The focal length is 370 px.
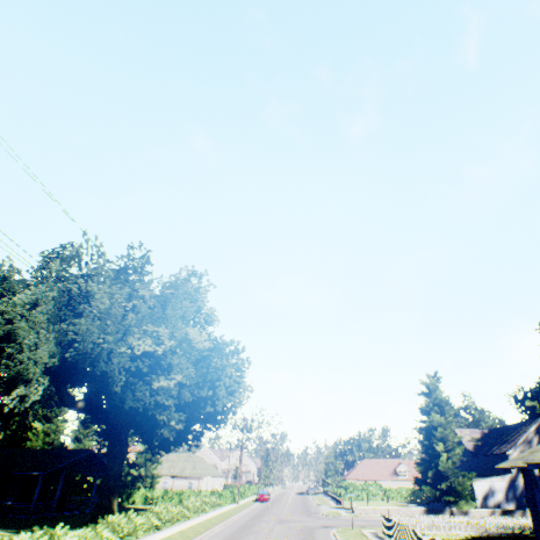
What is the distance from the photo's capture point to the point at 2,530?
2579 cm

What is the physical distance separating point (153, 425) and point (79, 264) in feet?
44.1

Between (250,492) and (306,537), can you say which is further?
(250,492)

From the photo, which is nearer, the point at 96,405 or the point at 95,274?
the point at 96,405

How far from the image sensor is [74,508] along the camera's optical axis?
4106 cm

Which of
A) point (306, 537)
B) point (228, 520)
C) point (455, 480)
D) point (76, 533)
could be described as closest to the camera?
point (76, 533)

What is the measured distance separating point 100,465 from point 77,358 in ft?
72.5

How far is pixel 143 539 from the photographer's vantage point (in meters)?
21.8

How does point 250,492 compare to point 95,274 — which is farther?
point 250,492

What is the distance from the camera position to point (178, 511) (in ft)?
98.6

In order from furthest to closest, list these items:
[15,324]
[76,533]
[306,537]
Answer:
[15,324]
[306,537]
[76,533]

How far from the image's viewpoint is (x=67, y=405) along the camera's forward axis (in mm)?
30919

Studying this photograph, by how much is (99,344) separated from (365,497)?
60.6 meters

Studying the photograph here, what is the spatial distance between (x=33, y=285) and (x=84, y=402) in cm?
1065

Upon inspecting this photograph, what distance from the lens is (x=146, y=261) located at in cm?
3551

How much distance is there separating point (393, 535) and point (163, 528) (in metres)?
16.1

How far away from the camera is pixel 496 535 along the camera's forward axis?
24.0 m

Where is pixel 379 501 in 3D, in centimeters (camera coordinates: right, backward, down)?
(1959, -6210, 4174)

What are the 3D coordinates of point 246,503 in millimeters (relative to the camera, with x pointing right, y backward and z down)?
(-3254, -51100, 33604)

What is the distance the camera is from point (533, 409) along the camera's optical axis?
5058 centimetres

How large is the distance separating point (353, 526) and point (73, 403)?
25078 millimetres

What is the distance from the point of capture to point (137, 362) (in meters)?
25.8

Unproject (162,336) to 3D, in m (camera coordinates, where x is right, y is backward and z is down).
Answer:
(-7.59, -26.97, 4.90)
